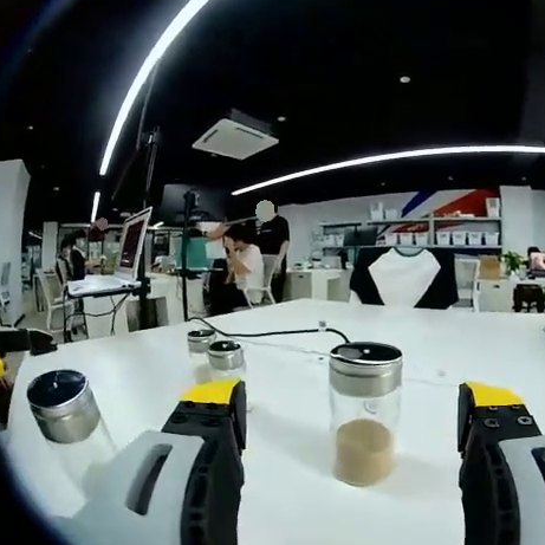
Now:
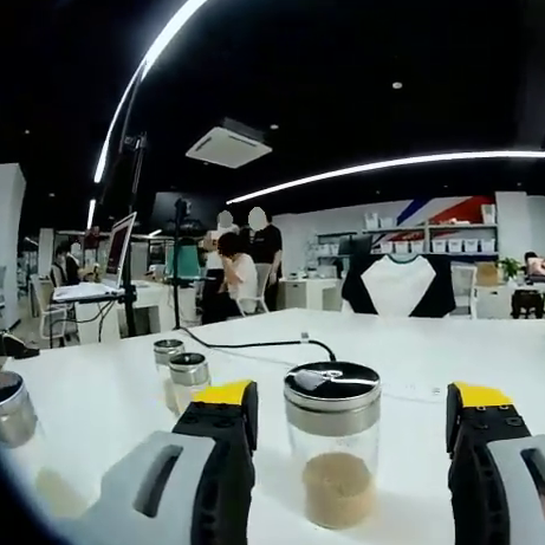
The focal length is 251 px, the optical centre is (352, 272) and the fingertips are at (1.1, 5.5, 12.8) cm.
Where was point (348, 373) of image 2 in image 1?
[375, 351]
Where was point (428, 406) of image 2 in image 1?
[434, 387]
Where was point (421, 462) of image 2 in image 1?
[432, 432]
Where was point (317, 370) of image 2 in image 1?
[352, 348]
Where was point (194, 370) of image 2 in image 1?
[232, 356]
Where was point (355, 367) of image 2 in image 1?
[380, 347]
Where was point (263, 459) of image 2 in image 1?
[294, 430]
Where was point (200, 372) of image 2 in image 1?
[237, 358]
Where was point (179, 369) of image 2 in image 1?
[217, 355]
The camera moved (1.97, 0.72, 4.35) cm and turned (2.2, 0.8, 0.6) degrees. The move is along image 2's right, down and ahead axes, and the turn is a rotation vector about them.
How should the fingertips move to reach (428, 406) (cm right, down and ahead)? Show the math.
Same point in image 1: (434, 387)
Lens distortion: too large to triangulate
Depth ~ 28.8 cm
Right of the camera ~ 10.2 cm
Down from the camera ~ 17.7 cm
Offset = (right, down, depth) - fingertips = (10.2, 17.7, 28.8) - (1.1, 5.5, 12.8) = (9.1, 12.2, 16.0) cm
Is that point where the fingertips would close? no
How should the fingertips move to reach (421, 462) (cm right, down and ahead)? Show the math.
Same point in image 1: (432, 432)
Lens distortion: too large to triangulate
Depth ~ 17.8 cm
Right of the camera ~ 6.5 cm
Down from the camera ~ 17.9 cm
Offset = (right, down, depth) - fingertips = (6.5, 17.9, 17.8) - (1.1, 5.5, 12.8) = (5.4, 12.4, 5.0) cm
Is that point where the fingertips would close? no
